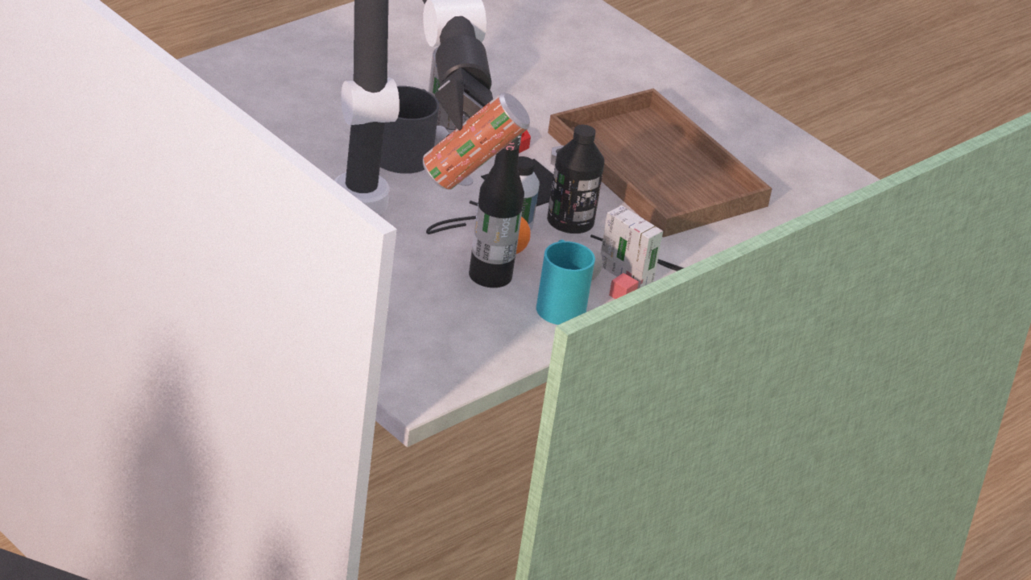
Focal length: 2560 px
(1) The box near [631, 246] is how far from the camera? Measure in feet. Just the number.
Solution: 11.4
(2) Is the tray near [664, 163] in excess of 5.9 feet from the lens? Reply YES or NO.
Solution: YES
(3) How far back from the lens is the bottle near [576, 183]? Measure in feet. Just the number.
Solution: 11.6
(4) How far does pixel [511, 210] lie from the point of view of this shot? Measure in feet. Just the number.
Solution: 11.1
(5) Of the two, pixel [668, 286] and pixel [917, 313], which one is farther back?
Solution: pixel [917, 313]
(6) distance from camera to pixel [595, 105]? Measure in feet. Just the number.
Solution: 12.5
(7) Please report the distance between the lens and pixel [624, 221]. Measure in feet. Just the number.
Solution: 11.4
